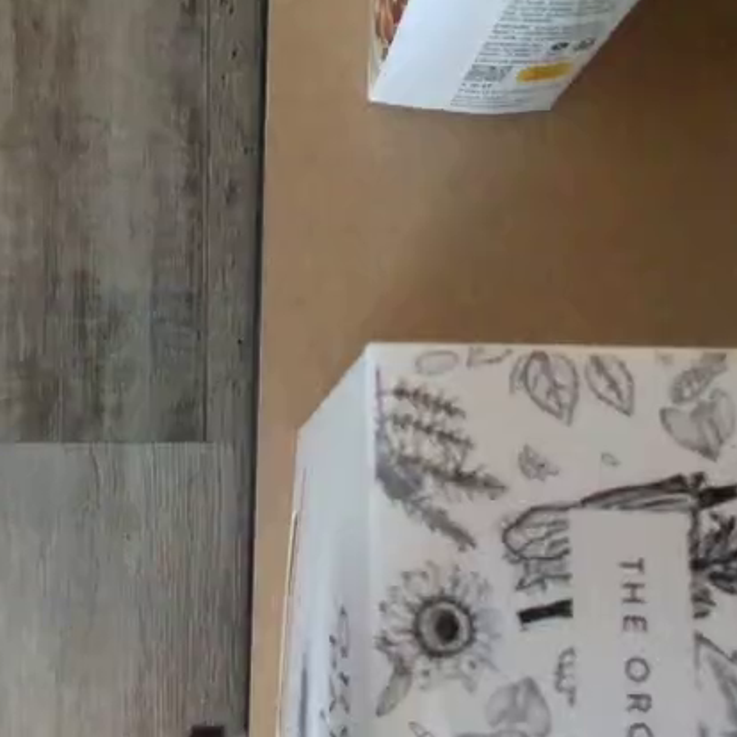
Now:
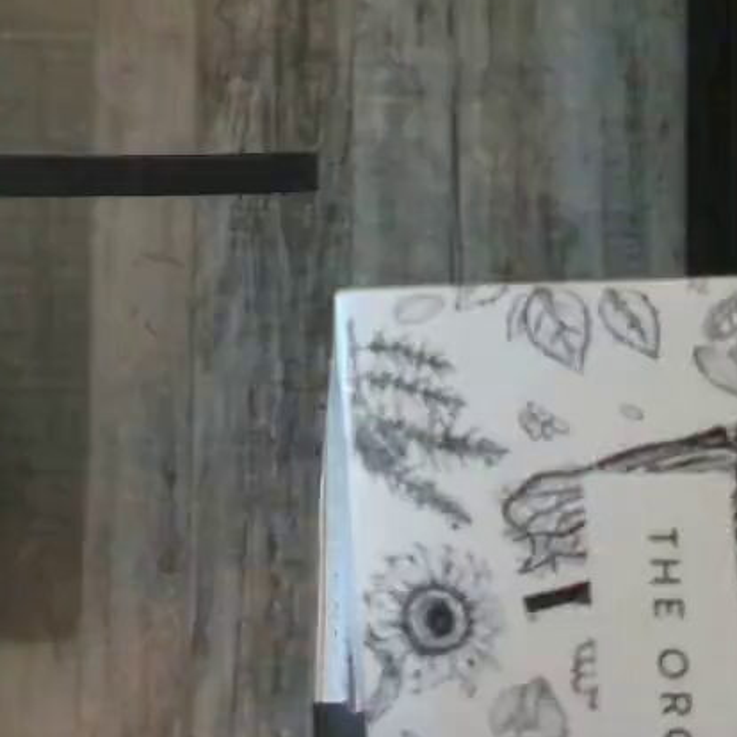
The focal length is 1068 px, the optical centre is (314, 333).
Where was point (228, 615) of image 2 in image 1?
out of view
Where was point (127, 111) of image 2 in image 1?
out of view
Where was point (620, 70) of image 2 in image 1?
[179, 122]
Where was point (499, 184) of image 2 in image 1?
[22, 257]
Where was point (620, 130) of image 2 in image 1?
[177, 194]
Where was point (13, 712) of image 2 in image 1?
out of view
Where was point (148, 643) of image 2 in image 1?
out of view
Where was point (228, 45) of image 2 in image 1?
out of view
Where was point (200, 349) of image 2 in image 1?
out of view
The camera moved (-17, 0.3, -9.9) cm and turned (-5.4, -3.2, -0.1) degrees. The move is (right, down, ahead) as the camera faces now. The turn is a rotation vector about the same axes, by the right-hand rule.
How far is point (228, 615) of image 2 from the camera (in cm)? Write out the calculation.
In image 1: out of view, so can't triangulate
Depth by eye ≈ 47.8 cm
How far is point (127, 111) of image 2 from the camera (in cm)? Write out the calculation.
In image 1: out of view, so can't triangulate
Depth by eye ≈ 49.4 cm
